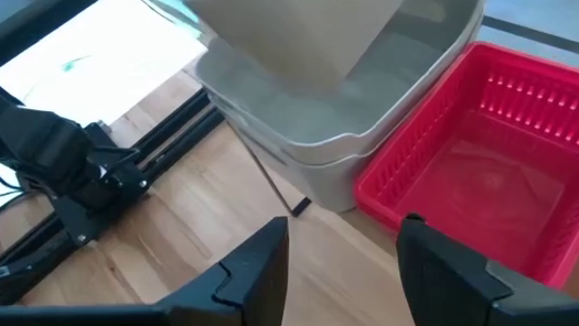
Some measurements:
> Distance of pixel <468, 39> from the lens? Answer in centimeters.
About 26.2 centimeters
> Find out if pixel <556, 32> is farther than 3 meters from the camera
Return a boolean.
False
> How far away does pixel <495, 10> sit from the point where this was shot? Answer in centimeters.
About 176.2 centimeters
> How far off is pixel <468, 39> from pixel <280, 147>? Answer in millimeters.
About 167 millimeters
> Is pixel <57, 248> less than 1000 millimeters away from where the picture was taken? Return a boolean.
True
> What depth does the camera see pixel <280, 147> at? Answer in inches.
About 8.8 inches
